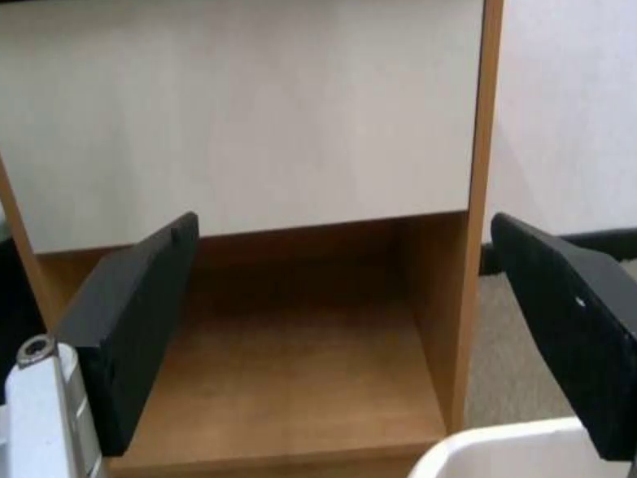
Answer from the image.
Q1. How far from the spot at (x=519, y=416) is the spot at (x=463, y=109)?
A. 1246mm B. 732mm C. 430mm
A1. C.

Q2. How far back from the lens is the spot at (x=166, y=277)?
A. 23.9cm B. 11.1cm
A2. B.

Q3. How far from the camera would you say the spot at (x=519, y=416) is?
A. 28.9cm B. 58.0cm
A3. B.

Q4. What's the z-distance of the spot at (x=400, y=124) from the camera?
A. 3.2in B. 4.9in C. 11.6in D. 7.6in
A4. C.

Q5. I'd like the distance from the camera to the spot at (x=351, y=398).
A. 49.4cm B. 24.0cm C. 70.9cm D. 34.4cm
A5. A.

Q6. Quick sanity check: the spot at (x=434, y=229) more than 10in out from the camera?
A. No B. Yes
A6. B.

